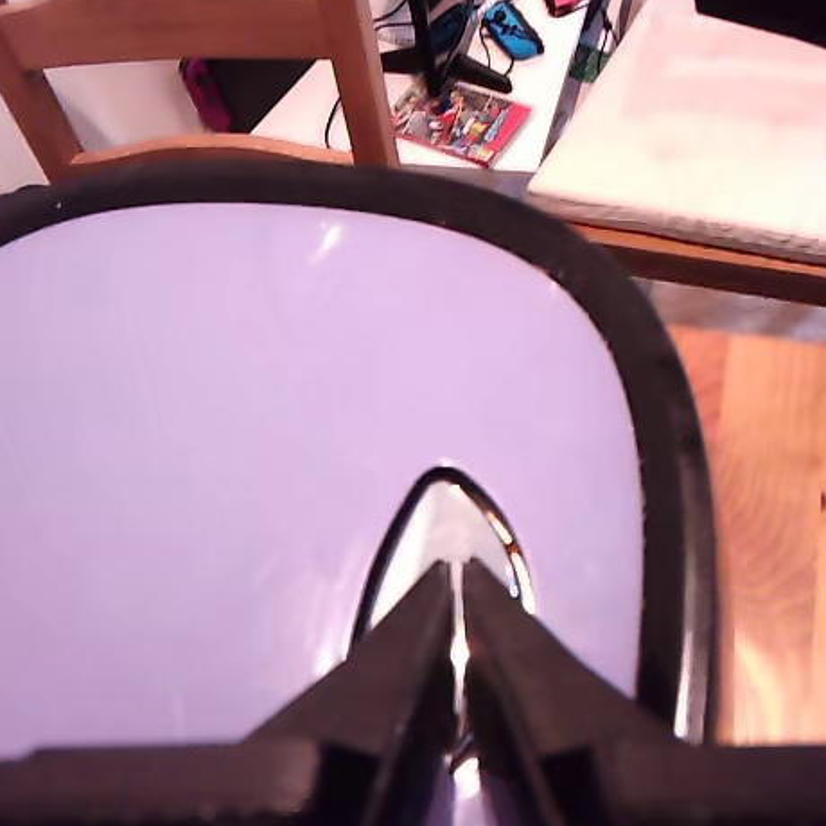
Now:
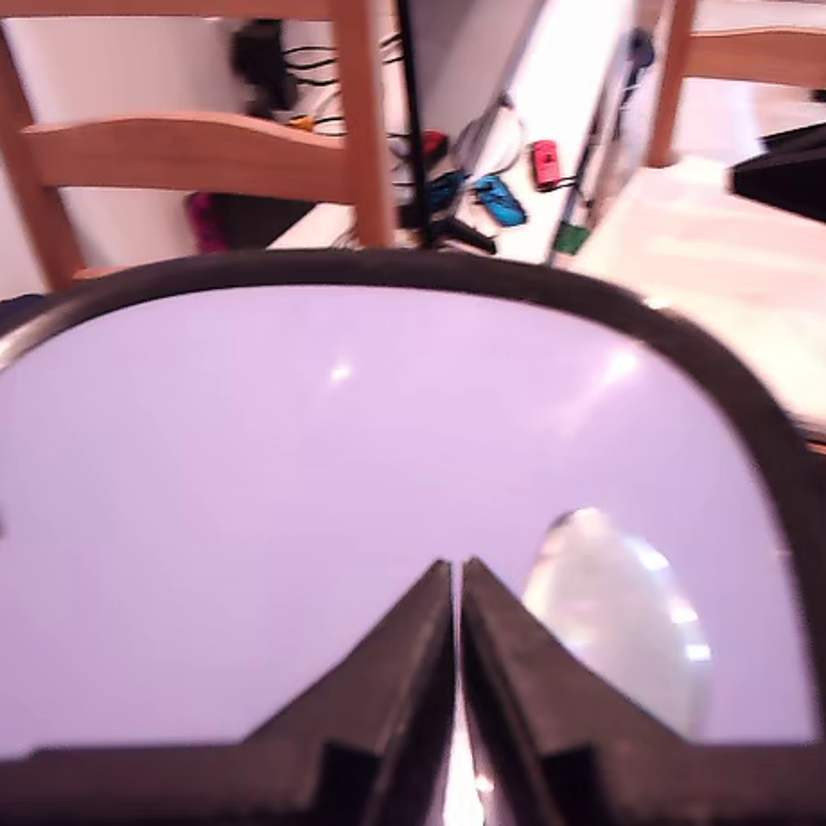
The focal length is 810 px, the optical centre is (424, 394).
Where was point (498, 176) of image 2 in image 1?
[510, 3]
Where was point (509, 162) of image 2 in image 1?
out of view
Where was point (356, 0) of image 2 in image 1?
out of view
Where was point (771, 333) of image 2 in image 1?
[799, 155]
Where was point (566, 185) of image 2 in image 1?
[583, 6]
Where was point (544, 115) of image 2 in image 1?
out of view
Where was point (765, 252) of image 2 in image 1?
[797, 64]
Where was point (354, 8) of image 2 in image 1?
out of view
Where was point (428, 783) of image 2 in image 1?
on the gripper
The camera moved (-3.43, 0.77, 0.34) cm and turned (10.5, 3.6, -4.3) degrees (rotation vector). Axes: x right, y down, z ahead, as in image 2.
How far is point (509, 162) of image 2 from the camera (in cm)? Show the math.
In image 1: out of view, so can't triangulate
Depth ≈ 127.0 cm
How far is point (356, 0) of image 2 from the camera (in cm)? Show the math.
In image 1: out of view, so can't triangulate
Depth ≈ 51.5 cm
